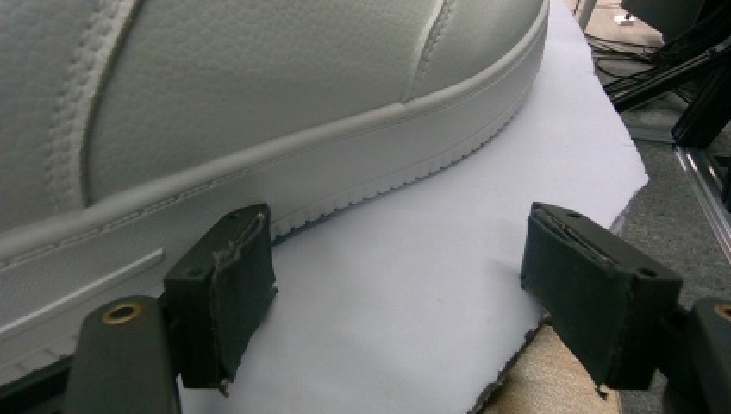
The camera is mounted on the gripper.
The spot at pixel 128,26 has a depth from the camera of 62 mm.
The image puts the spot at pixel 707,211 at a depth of 918 mm.
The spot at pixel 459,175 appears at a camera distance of 137 mm.
